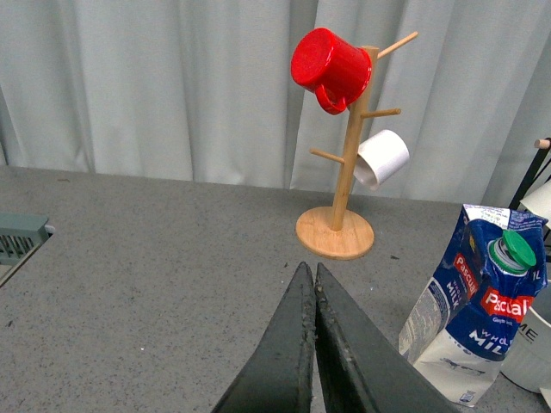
- What depth does the camera see the wooden mug tree at x=341, y=181 at (mm)?
= 516
- Where along the depth axis is the small white cup at x=381, y=157, counting from the camera (mm)?
= 490
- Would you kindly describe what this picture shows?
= A dark gripper points towards a grey table holding a wooden mug tree with a red mug and a white mug on it, with a blue and white carton with a green cap to the right and a pale curtain behind.
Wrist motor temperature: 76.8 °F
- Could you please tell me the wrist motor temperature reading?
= 76.8 °F
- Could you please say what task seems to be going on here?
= The robot may be hanging mugs on a mug tree or taking them off it.
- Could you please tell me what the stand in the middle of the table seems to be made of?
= The stand seems to be made of light-coloured wood.
